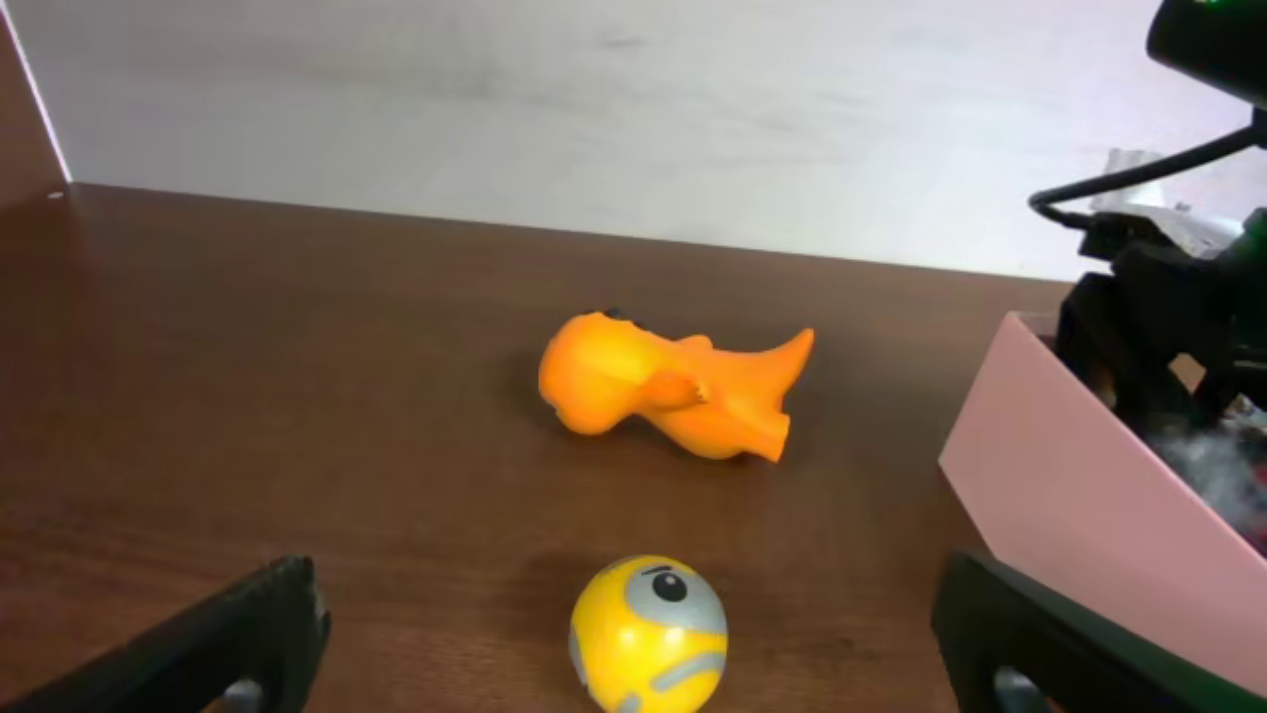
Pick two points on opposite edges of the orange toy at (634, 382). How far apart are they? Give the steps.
Real size ≈ 12.7 cm
Edge pixels: (541, 374), (782, 395)
Size in pixels = √((782 − 541)² + (395 − 374)²) = 242 px
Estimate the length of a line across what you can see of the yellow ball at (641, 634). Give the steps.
Real size ≈ 5.5 cm
Edge pixels: (571, 634), (725, 634)
Size in pixels = 725 − 571 = 154 px
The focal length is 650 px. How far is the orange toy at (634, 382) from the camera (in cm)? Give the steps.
Distance from the camera = focal length × real size ÷ size in pixels = 650 × 12.7 ÷ 242 = 34.1 cm
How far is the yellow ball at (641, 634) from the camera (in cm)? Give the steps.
Distance from the camera = focal length × real size ÷ size in pixels = 650 × 5.5 ÷ 154 = 23.2 cm
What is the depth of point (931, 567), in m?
0.31
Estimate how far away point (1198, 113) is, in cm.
54.1
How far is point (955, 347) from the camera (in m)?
0.49
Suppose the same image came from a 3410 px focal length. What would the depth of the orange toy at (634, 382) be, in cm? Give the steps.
Distance from the camera = focal length × real size ÷ size in pixels = 3410 × 12.7 ÷ 242 = 179.0 cm
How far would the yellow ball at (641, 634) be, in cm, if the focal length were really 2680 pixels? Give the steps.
Distance from the camera = focal length × real size ÷ size in pixels = 2680 × 5.5 ÷ 154 = 95.7 cm
